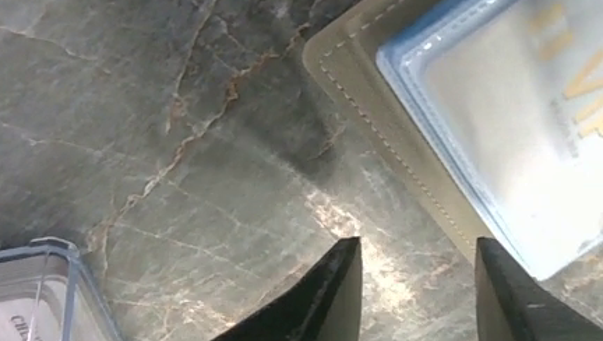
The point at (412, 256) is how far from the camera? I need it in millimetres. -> 178 millimetres.
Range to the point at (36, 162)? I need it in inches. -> 5.4 inches.
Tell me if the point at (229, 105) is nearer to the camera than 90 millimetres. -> Nope.
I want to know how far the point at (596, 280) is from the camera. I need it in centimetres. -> 20.5 centimetres.
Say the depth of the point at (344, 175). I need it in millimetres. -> 154 millimetres.
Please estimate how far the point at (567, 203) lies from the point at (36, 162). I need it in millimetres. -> 124 millimetres.
